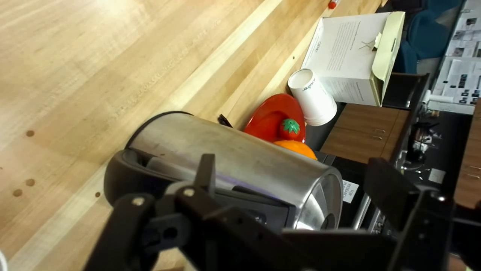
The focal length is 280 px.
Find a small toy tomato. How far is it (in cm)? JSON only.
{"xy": [289, 128], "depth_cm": 57.0}
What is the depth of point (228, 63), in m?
0.440
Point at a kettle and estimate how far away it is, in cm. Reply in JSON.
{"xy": [281, 185], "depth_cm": 22.4}
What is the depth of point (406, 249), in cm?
7.8
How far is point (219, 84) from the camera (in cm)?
43.4
